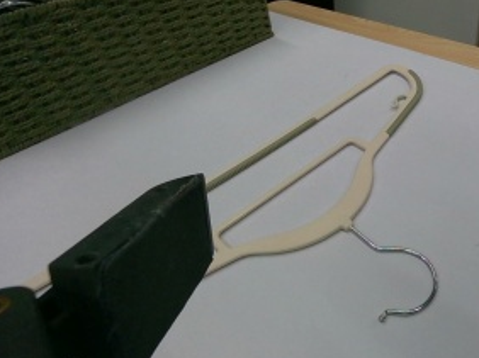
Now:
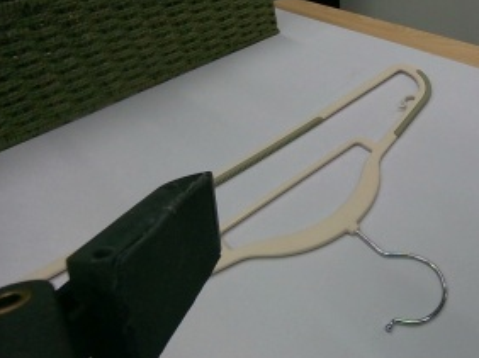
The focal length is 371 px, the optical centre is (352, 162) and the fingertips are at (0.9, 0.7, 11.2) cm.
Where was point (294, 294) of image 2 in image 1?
[291, 289]
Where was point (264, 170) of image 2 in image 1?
[261, 170]
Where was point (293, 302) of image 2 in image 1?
[290, 297]
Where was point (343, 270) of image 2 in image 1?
[339, 265]
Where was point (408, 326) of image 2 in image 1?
[401, 316]
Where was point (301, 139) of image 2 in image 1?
[296, 140]
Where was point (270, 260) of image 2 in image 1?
[268, 257]
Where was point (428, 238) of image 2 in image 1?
[421, 233]
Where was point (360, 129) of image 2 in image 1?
[354, 129]
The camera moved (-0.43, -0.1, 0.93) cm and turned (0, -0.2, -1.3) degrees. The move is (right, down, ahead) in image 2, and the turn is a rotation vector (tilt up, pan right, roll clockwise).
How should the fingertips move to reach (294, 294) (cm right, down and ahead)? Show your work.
Same point in image 1: (291, 289)
Lens distortion: small
With the camera's turn undone = (291, 289) rotated by (0, 0.2, 1.3) degrees = (289, 288)
Parallax in y = 288 - 294 = -6 px, too small to triangulate
Estimated depth ≈ 22.6 cm
Right of the camera = (x - centre x) · depth / focal length = (294 - 352) · 22.6 / 371 = -3.5 cm
Down from the camera = (y - centre y) · depth / focal length = (294 - 162) · 22.6 / 371 = 8.0 cm
From the fingertips = (right, down, depth) - fingertips = (-3.5, 8.0, 22.6) - (0.9, 0.7, 11.2) = (-4.4, 7.3, 11.4) cm
Between the fingers? no
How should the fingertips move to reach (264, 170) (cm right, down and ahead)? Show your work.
Same point in image 1: (261, 170)
Lens distortion: small
With the camera's turn undone = (261, 170) rotated by (0, 0.2, 1.3) degrees = (262, 168)
Parallax in x = 262 - 264 = -2 px, too small to triangulate
Estimated depth ≈ 31.3 cm
Right of the camera = (x - centre x) · depth / focal length = (264 - 352) · 31.3 / 371 = -7.4 cm
Down from the camera = (y - centre y) · depth / focal length = (170 - 162) · 31.3 / 371 = 0.7 cm
From the fingertips = (right, down, depth) - fingertips = (-7.4, 0.7, 31.3) - (0.9, 0.7, 11.2) = (-8.3, 0.0, 20.1) cm
Between the fingers? no
